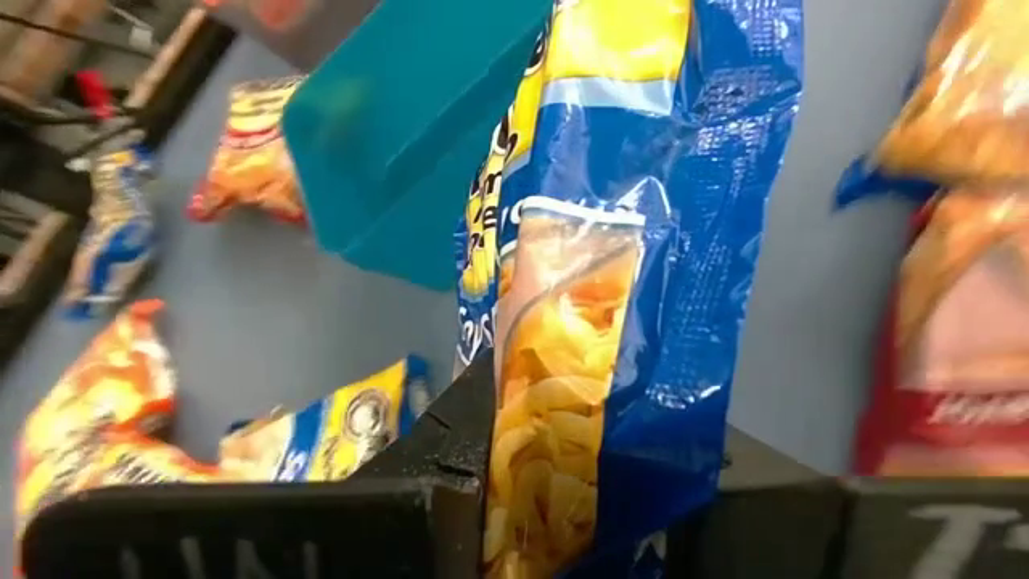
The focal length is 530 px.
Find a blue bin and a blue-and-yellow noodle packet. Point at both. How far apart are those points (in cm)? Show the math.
Blue bin: pixel (394, 111), depth ≈ 29.1 cm
Blue-and-yellow noodle packet: pixel (116, 243), depth ≈ 38.8 cm
Gap in the image plane ≈ 23.8 cm
Depth gap = 38.8 − 29.1 = 9.7 cm
Total distance = √(gap in the image plane² + depth gap²) = √(23.8² + 9.7²) = 25.7 cm
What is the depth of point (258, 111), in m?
0.352
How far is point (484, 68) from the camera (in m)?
0.292
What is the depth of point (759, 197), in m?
0.060
